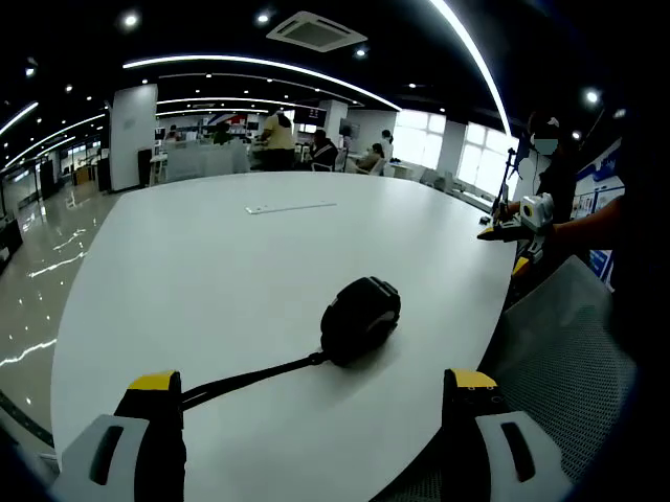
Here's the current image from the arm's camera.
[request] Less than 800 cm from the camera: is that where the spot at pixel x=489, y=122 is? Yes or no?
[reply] Yes
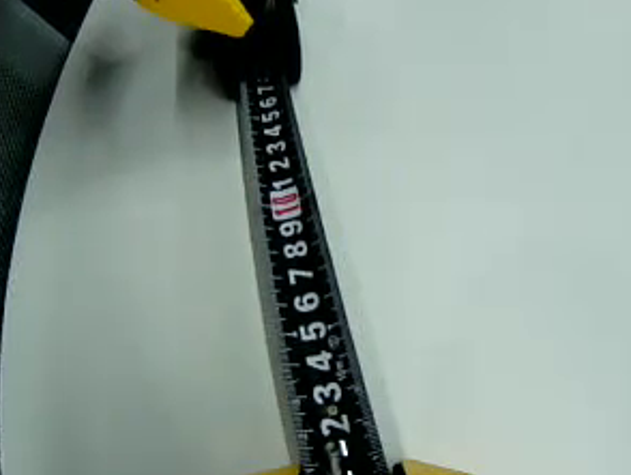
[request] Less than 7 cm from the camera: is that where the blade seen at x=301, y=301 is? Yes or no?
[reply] No
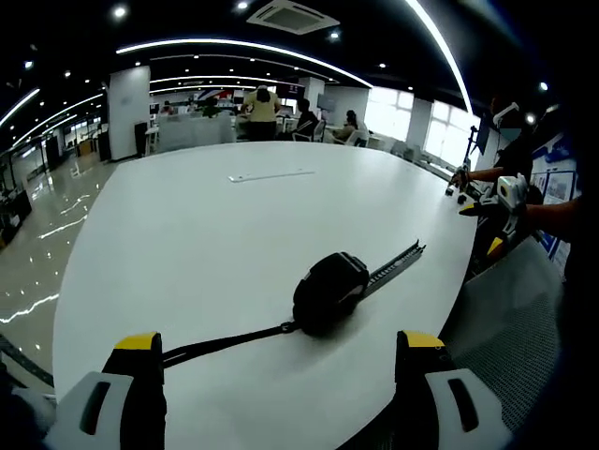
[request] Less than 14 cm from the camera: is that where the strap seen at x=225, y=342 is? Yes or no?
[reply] No
